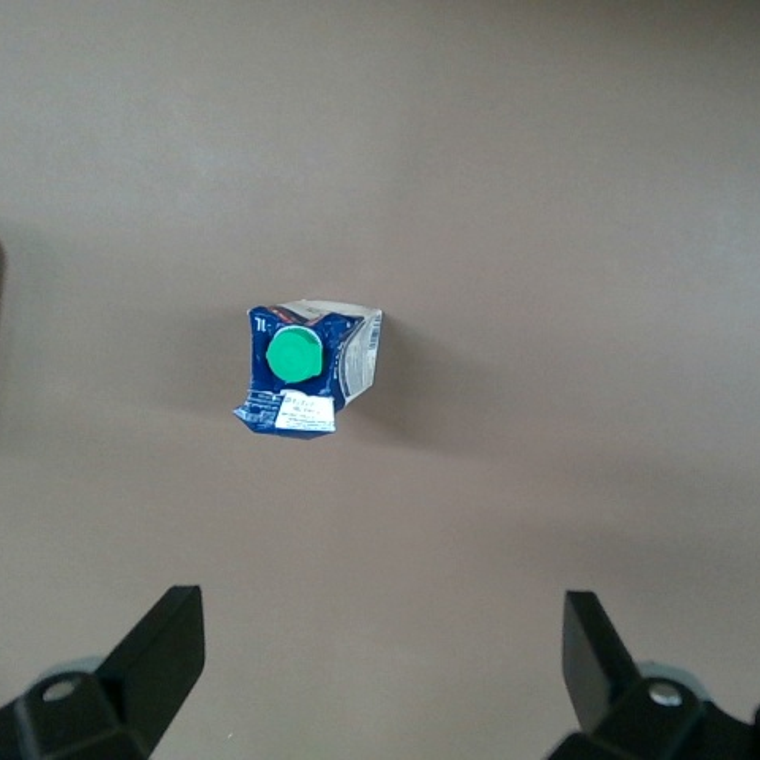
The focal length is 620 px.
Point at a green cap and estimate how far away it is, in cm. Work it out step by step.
Position in the image: (293, 355)
Edge pixels: (266, 354), (322, 354)
Size in pixels = 322 - 266 = 56 px
Real size ≈ 3.4 cm
Depth = focal length * real size / size in pixels = 620 * 3.4 / 56 = 37.6 cm
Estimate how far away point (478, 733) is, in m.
0.622
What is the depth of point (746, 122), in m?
0.526
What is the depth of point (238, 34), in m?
0.520
